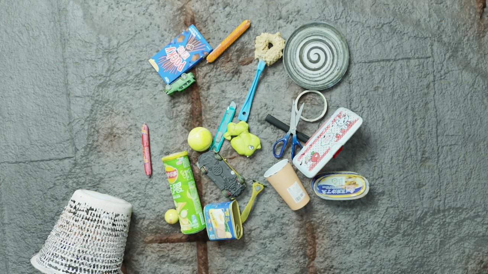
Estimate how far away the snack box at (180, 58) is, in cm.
94.7
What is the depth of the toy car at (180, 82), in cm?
94.3
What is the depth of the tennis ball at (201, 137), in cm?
93.8
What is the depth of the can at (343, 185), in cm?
94.0
